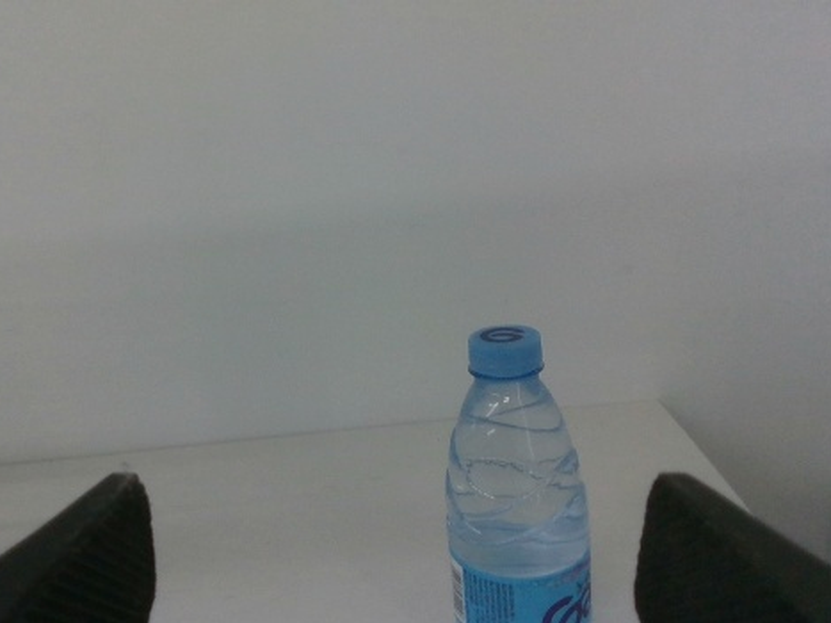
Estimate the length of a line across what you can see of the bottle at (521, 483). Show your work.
True size ≈ 6.2 cm
Edges: (444, 488), (581, 480)
Apparent size = √((581 - 444)² + (488 - 480)²) = 137 px
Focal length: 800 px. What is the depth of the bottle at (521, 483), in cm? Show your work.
Distance from the camera = focal length · true size / apparent size = 800 · 6.2 / 137 = 36.2 cm
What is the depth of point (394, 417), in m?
0.669
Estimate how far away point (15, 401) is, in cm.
66.9
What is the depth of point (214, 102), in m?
0.586
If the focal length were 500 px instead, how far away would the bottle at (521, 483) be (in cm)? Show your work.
Distance from the camera = focal length · true size / apparent size = 500 · 6.2 / 137 = 22.6 cm
